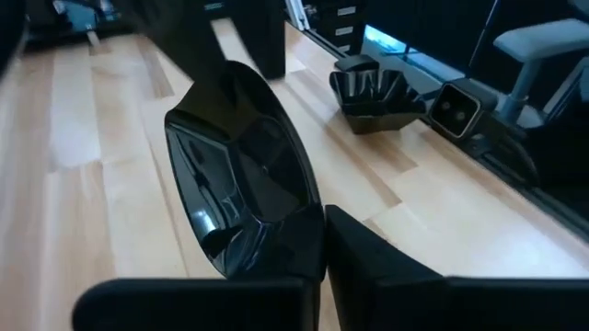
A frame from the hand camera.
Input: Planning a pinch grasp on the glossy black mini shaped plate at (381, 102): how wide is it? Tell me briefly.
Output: 0.087 m
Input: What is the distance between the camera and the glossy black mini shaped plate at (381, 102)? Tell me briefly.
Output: The camera is 0.326 m from the glossy black mini shaped plate at (381, 102).
